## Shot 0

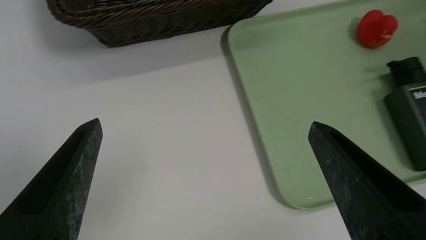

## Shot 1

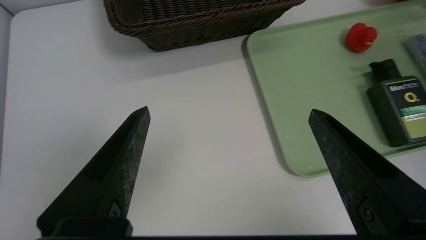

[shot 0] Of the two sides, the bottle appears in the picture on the right.
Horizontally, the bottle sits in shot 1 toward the right.
